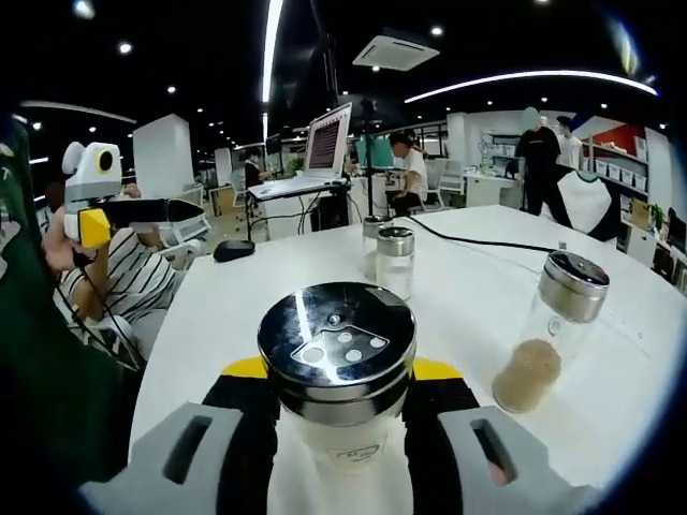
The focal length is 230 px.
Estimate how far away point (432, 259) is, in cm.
38.6
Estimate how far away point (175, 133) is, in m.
2.934
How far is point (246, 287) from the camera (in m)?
0.339
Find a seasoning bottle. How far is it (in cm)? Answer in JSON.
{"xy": [394, 241], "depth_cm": 24.4}
